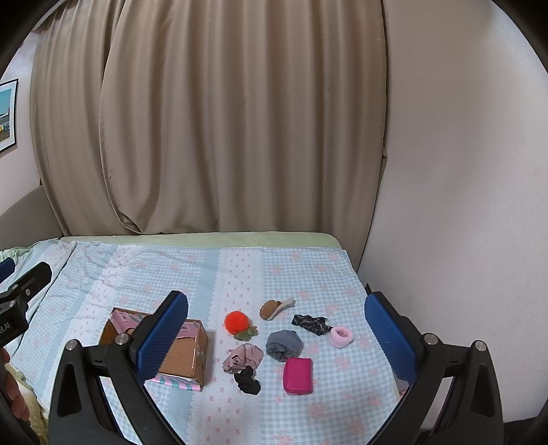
nearer the camera, the black scrunchie located at 247,374 or the dark patterned cloth located at 311,323	the black scrunchie
the blue checked cover located at 171,274 z distance from camera	76 centimetres
the pink scrunchie located at 341,335 depth estimate	53 centimetres
real distance the dark patterned cloth located at 311,323 to the grey rolled sock located at 284,345	12 centimetres
the open cardboard box located at 185,352 distance from viewpoint	49 centimetres
sensor-to-grey rolled sock located at 284,345 distance	49 centimetres
